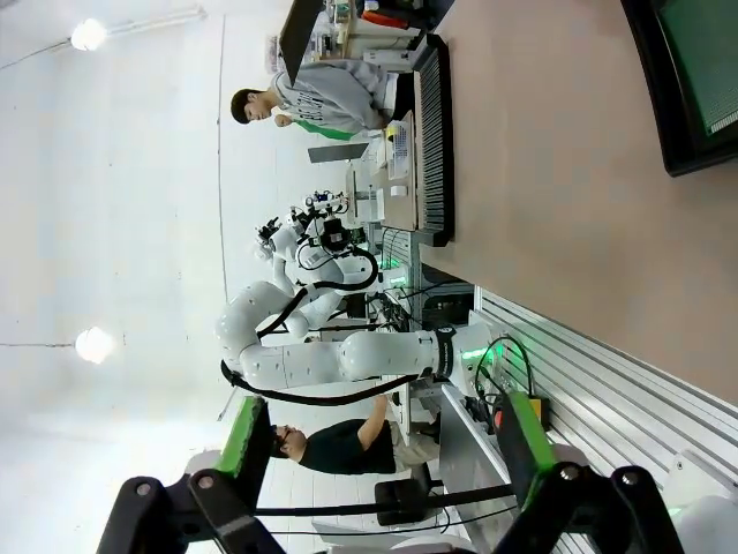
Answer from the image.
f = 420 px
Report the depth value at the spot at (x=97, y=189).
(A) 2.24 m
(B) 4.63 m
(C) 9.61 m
(B) 4.63 m

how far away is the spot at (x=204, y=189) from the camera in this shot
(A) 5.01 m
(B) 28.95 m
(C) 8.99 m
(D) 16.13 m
(A) 5.01 m

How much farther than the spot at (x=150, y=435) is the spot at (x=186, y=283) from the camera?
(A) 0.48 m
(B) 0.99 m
(B) 0.99 m

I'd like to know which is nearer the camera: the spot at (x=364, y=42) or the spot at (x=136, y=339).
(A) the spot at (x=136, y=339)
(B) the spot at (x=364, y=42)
(B) the spot at (x=364, y=42)

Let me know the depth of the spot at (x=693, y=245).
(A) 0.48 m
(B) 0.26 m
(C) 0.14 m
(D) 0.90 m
(B) 0.26 m

